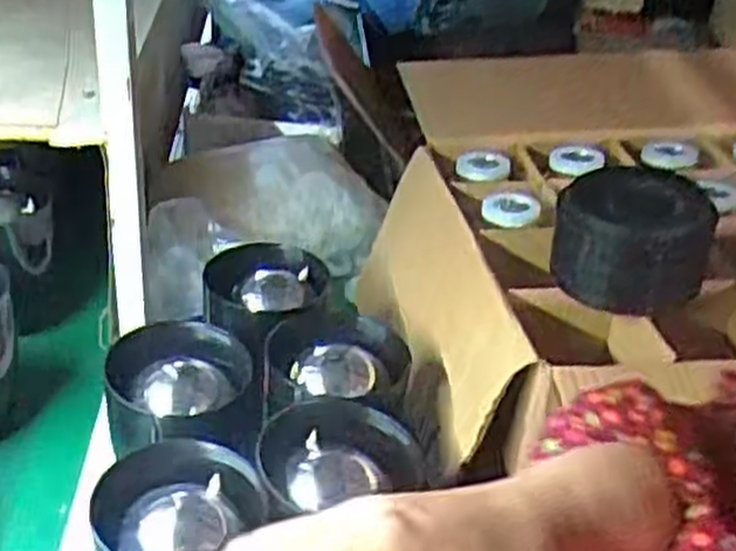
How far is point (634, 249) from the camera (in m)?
0.722
